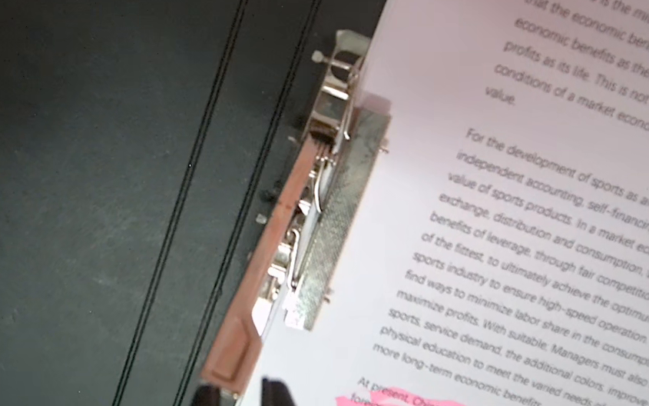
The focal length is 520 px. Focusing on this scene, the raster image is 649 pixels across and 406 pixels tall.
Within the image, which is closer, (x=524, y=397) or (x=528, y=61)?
(x=528, y=61)

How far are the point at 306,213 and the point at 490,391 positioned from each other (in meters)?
0.086

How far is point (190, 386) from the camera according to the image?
0.184 m

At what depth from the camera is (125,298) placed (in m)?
0.170

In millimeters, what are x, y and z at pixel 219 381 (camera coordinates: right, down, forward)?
(-25, 36, 120)

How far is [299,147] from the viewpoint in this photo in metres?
0.158

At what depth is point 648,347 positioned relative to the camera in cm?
19.5

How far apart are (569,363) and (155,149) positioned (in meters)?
0.149

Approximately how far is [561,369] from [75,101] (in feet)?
0.578

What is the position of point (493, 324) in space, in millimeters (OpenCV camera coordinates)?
(52, 35, 186)

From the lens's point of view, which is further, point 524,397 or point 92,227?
point 524,397

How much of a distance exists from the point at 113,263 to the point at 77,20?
0.074 metres

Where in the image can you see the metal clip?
[329,217]

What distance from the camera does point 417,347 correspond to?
0.187 metres

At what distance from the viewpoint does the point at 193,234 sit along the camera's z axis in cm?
16.4

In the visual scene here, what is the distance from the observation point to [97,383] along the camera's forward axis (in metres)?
0.180

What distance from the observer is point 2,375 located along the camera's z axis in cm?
17.5
